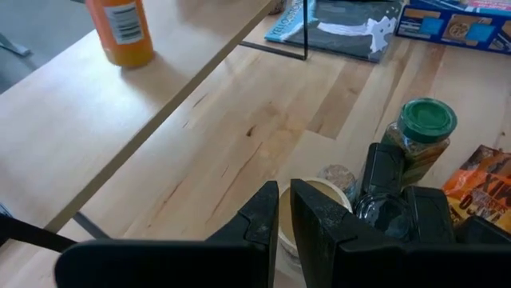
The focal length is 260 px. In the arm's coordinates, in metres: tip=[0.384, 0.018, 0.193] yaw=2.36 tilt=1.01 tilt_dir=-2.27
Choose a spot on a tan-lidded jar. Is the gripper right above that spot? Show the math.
Tan-lidded jar: pixel (285, 218)
Where the gripper would land: (293, 282)
Gap right in the image ≈ -0.001 m
Gap up in the image ≈ 0.023 m
Image right, in the arm's axes = (cos(yaw), sin(yaw)) = (cos(2.36), sin(2.36)) = (-0.710, 0.704)
Image up, in the arm's axes = (-sin(yaw), cos(yaw)) = (-0.704, -0.710)
Move = gap right · image right + gap up · image up = -0.001 · (-0.710, 0.704) + 0.023 · (-0.704, -0.710) = (-0.015, -0.017) m
Goal = tip + move = (0.384, 0.018) + (-0.015, -0.017) = (0.369, 0.001) m
Distance to move = √((-0.015)² + (-0.017)²) = 0.023 m
Lined up (within 0.02 m)? 0.023 ≥ 0.02, so no
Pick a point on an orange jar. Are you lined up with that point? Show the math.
Orange jar: pixel (120, 30)
Where the gripper would land: (293, 282)
Gap right in the image ≈ -0.140 m
Gap up in the image ≈ 0.182 m
Image right, in the arm's axes = (cos(yaw), sin(yaw)) = (cos(2.36), sin(2.36)) = (-0.710, 0.704)
Image up, in the arm's axes = (-sin(yaw), cos(yaw)) = (-0.704, -0.710)
Move = gap right · image right + gap up · image up = -0.140 · (-0.710, 0.704) + 0.182 · (-0.704, -0.710) = (-0.029, -0.228) m
Goal = tip + move = (0.384, 0.018) + (-0.029, -0.228) = (0.355, -0.210) m
Distance to move = √((-0.029)² + (-0.228)²) = 0.230 m
Lined up (within 0.02 m)? 0.230 ≥ 0.02, so no
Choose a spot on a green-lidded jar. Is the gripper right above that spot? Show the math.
Green-lidded jar: pixel (419, 138)
Where the gripper would land: (293, 282)
Gap right in the image ≈ 0.122 m
Gap up in the image ≈ 0.091 m
Image right, in the arm's axes = (cos(yaw), sin(yaw)) = (cos(2.36), sin(2.36)) = (-0.710, 0.704)
Image up, in the arm's axes = (-sin(yaw), cos(yaw)) = (-0.704, -0.710)
Move = gap right · image right + gap up · image up = 0.122 · (-0.710, 0.704) + 0.091 · (-0.704, -0.710) = (-0.151, 0.021) m
Goal = tip + move = (0.384, 0.018) + (-0.151, 0.021) = (0.233, 0.039) m
Distance to move = √((-0.151)² + 0.021²) = 0.152 m
Lined up (within 0.02 m)? 0.152 ≥ 0.02, so no
